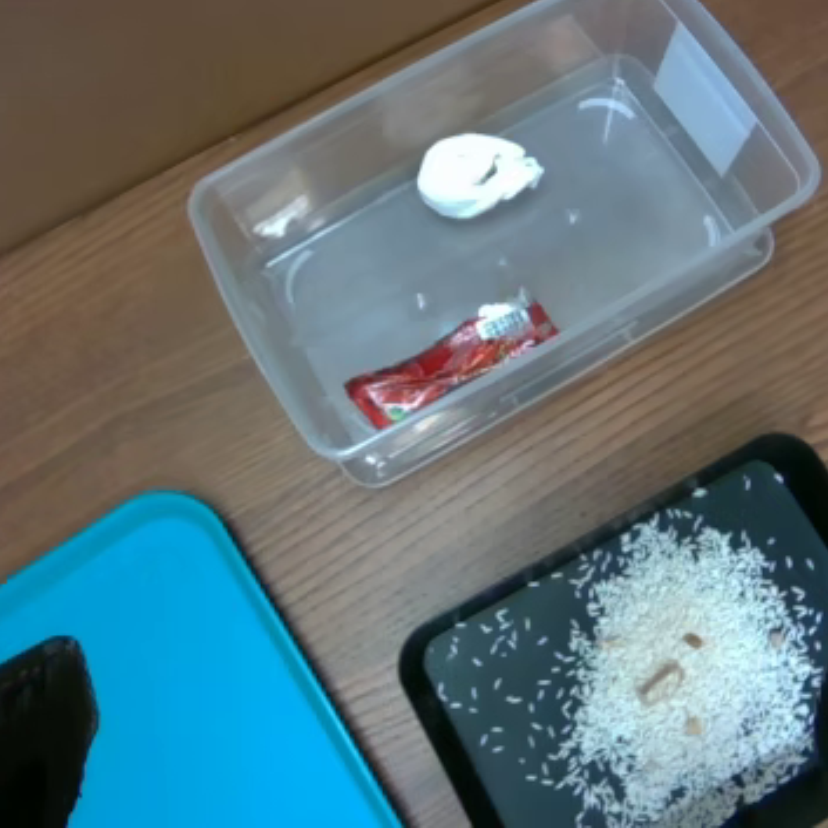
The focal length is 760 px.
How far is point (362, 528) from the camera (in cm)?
48.5
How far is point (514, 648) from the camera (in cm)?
45.9
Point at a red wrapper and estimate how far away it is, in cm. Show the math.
Pixel: (512, 324)
Edge pixels: (359, 408), (540, 309)
Apparent size = sqrt((540 - 359)**2 + (408 - 309)**2) = 206 px
Actual size ~ 13.3 cm
Depth = focal length * actual size / apparent size = 760 * 13.3 / 206 = 49.1 cm
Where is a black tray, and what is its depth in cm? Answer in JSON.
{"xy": [803, 519], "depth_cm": 46.6}
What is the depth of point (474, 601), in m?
0.47
